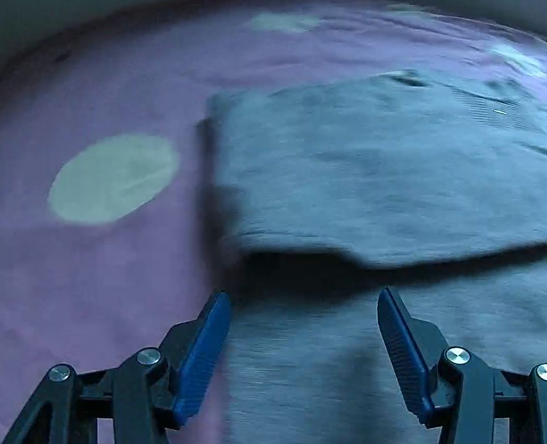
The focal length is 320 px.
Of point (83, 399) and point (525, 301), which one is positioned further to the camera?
point (525, 301)

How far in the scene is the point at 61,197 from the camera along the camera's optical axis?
20.5cm

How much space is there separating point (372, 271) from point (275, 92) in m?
0.192

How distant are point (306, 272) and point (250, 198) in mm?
47

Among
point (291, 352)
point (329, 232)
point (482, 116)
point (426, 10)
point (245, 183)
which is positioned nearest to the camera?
point (291, 352)

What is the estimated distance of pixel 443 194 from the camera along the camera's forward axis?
179 millimetres

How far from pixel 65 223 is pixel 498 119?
1.251 ft

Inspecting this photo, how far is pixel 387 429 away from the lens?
104 millimetres

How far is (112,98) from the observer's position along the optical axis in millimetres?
296

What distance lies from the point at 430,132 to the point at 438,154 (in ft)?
0.101

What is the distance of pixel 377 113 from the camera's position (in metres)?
0.245

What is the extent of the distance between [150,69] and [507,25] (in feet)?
2.572

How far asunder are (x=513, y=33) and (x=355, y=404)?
0.750 metres

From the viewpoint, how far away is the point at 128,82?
31.4 centimetres

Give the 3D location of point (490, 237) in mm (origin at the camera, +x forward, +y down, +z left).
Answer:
(158, 10, -127)

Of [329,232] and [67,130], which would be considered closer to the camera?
[329,232]

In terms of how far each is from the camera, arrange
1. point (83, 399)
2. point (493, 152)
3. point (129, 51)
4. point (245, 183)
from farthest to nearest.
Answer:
point (129, 51) → point (493, 152) → point (245, 183) → point (83, 399)

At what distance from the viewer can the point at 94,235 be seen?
0.179 metres

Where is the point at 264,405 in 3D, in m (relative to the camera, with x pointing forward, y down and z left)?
(0.116, 0.075, 0.005)

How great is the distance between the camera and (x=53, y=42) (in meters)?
0.500

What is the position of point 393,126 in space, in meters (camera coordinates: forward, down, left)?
(0.234, -0.077, -0.094)

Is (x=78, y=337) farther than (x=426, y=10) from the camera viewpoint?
No

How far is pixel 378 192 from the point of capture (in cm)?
17.9
